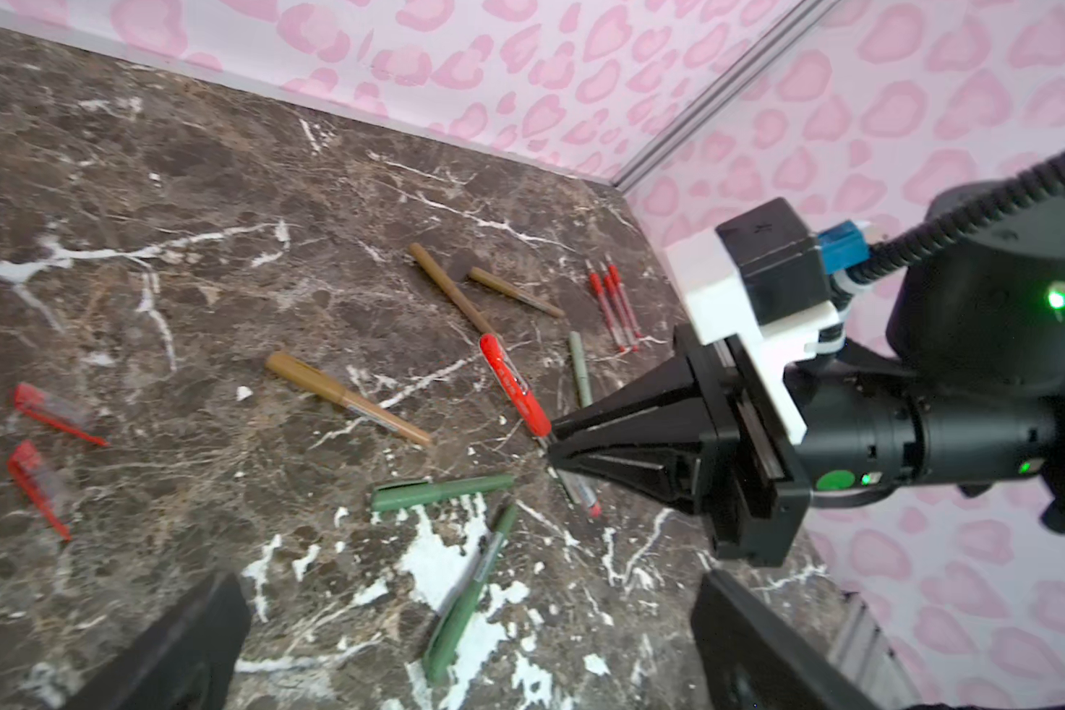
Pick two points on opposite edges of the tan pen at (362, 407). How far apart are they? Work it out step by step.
Physical span ~ 13.9 cm
Edge pixels: (269, 357), (431, 445)
Span in the image = sqrt((431 - 269)**2 + (445 - 357)**2) = 184 px
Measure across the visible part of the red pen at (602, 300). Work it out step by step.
Physical span ~ 13.6 cm
Edge pixels: (586, 260), (623, 352)
Span in the image = sqrt((623 - 586)**2 + (352 - 260)**2) = 99 px
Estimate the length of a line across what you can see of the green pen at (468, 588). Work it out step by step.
Physical span ~ 13.1 cm
Edge pixels: (428, 682), (503, 509)
Span in the image = sqrt((503 - 428)**2 + (682 - 509)**2) = 189 px
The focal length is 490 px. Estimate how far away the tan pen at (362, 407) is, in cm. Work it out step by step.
Distance = focal length * physical span / span in the image = 490 * 13.9 / 184 = 37.0 cm
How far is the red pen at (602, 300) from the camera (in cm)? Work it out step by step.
Distance = focal length * physical span / span in the image = 490 * 13.6 / 99 = 67.3 cm
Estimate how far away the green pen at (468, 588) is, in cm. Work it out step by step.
Distance = focal length * physical span / span in the image = 490 * 13.1 / 189 = 34.0 cm
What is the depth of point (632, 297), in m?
0.740
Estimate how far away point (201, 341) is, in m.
0.332
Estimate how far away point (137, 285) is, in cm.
32.4
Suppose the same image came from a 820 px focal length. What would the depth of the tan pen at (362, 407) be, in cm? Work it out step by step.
Distance = focal length * physical span / span in the image = 820 * 13.9 / 184 = 61.9 cm
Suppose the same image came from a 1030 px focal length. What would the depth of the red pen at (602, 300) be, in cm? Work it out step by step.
Distance = focal length * physical span / span in the image = 1030 * 13.6 / 99 = 141.5 cm
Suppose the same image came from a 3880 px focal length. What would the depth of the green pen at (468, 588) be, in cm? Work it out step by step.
Distance = focal length * physical span / span in the image = 3880 * 13.1 / 189 = 268.9 cm
